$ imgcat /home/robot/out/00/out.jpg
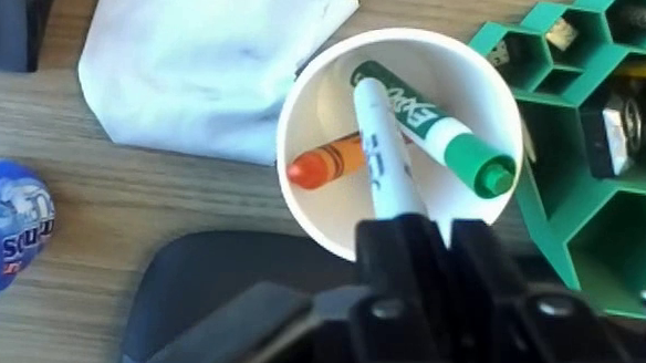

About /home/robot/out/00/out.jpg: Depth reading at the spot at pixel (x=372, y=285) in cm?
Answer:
About 14.1 cm.
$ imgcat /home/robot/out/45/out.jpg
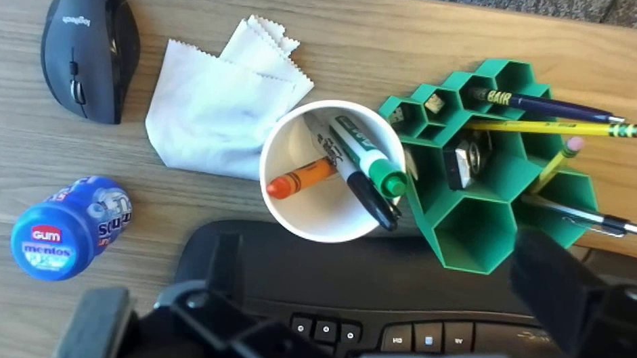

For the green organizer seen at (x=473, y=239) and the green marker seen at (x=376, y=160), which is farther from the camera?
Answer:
The green organizer.
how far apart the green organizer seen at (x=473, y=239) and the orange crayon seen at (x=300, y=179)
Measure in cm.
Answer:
About 14.9 cm.
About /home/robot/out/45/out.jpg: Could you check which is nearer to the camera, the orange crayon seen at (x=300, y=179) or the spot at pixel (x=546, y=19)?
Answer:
The orange crayon seen at (x=300, y=179).
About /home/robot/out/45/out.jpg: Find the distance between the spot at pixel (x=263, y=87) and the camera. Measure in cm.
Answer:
About 39.0 cm.
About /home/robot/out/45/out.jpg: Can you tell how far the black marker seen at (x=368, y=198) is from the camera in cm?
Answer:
About 30.9 cm.
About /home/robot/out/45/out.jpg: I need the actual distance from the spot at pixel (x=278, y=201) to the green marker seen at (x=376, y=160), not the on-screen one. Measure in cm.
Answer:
About 6.6 cm.
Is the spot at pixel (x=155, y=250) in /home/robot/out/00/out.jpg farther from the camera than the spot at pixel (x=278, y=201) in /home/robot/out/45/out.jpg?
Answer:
Yep.
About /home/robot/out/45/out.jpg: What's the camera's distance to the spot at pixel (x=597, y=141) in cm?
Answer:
About 41.3 cm.
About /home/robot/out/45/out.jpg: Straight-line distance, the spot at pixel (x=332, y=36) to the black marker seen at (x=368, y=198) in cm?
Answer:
About 14.9 cm.
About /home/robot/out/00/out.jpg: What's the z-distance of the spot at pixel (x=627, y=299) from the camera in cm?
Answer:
About 34.9 cm.
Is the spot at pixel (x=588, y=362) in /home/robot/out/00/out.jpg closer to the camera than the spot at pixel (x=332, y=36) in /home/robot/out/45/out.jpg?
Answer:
Yep.
